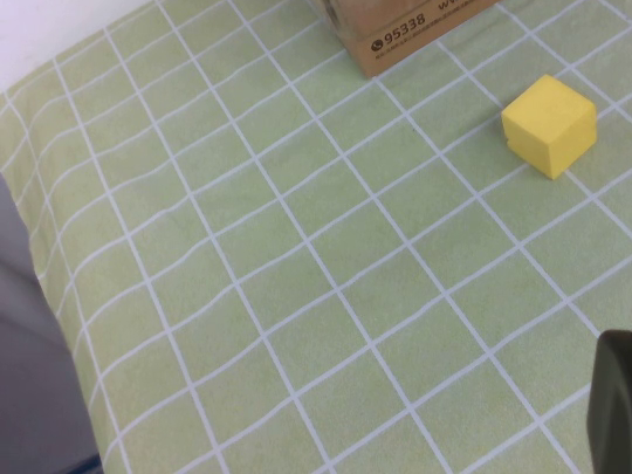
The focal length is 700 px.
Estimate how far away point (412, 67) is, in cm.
47.6
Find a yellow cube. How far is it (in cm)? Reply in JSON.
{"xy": [550, 122], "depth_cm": 38.0}
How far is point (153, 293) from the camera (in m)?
0.43
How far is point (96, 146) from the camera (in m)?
0.52
